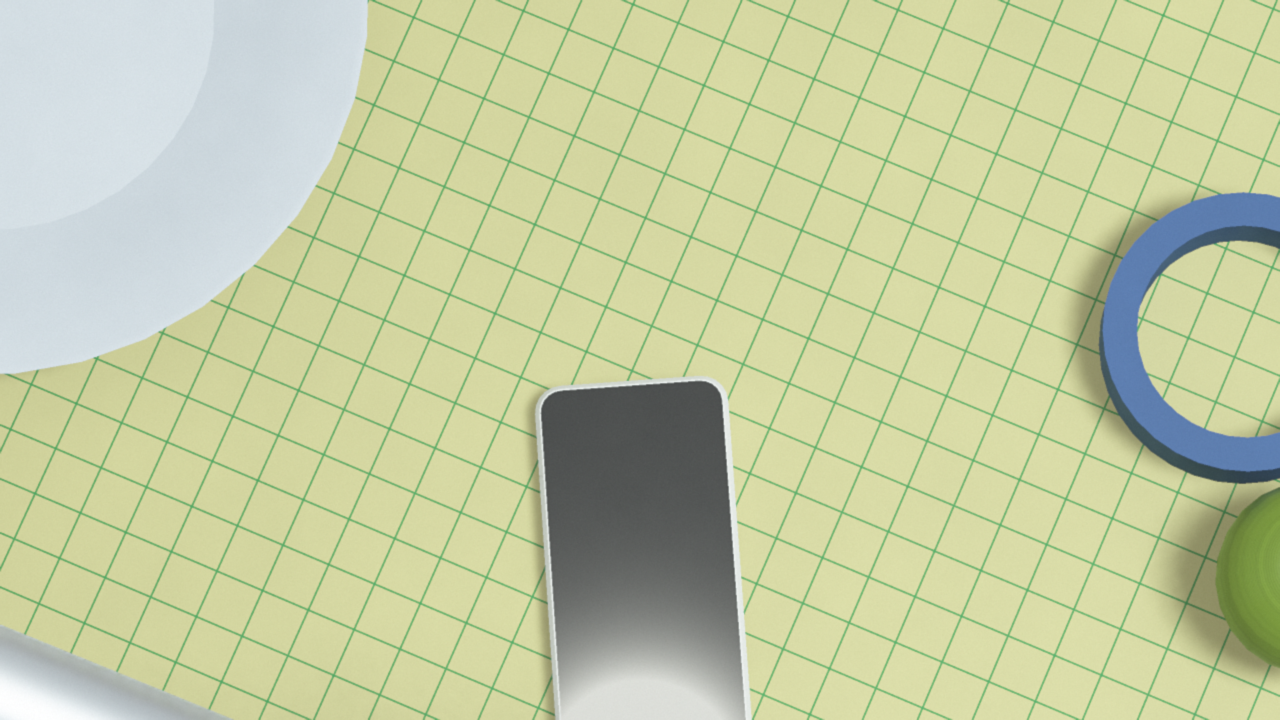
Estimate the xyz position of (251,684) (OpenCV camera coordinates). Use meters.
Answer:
(-0.137, 0.114, 2.002)

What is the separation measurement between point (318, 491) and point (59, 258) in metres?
0.125

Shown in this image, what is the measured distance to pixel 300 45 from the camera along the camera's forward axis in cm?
203.4

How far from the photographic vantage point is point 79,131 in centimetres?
204.1

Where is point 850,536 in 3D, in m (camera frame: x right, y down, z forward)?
(0.074, 0.062, 2.009)

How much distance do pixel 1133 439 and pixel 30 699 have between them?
1.919 ft

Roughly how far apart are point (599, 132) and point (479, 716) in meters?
0.215

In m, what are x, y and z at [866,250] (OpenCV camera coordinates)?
(0.081, -0.039, 2.030)

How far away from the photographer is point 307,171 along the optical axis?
6.617 feet

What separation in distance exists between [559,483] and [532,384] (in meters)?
0.040

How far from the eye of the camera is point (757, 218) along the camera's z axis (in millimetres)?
2033

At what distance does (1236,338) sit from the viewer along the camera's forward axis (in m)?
2.021

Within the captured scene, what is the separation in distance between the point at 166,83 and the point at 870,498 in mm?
294

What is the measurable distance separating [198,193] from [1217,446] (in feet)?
1.221

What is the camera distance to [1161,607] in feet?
6.566

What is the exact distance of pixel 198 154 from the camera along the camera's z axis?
203.4 centimetres

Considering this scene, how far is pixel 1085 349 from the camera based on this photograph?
6.630 ft

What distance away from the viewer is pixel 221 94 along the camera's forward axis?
6.692ft
